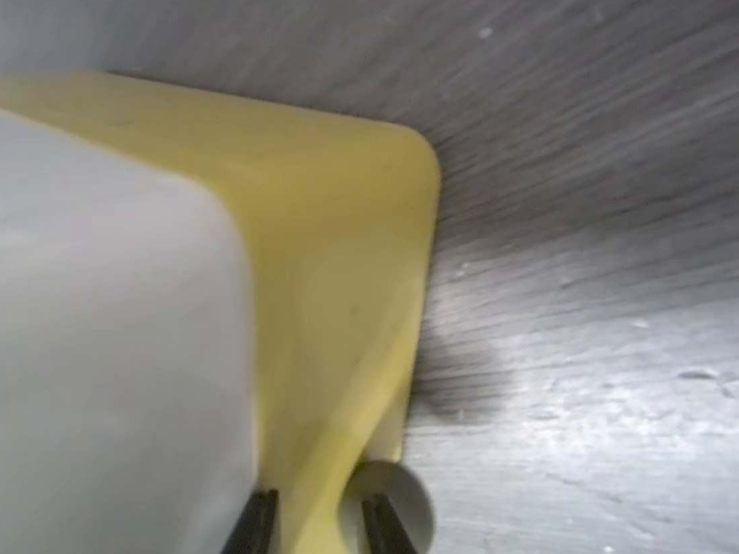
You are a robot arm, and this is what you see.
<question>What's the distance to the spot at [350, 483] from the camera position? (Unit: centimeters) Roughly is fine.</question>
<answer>Roughly 13 cm from the viewpoint.</answer>
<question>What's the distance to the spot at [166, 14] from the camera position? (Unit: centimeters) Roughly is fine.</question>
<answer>Roughly 17 cm from the viewpoint.</answer>
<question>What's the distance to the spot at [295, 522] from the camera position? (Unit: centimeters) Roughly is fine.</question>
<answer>Roughly 11 cm from the viewpoint.</answer>
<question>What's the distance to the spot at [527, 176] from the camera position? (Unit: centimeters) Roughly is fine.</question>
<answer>Roughly 11 cm from the viewpoint.</answer>
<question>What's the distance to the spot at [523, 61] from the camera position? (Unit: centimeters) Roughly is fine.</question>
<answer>Roughly 11 cm from the viewpoint.</answer>
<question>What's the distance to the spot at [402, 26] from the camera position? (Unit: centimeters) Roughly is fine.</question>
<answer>Roughly 12 cm from the viewpoint.</answer>
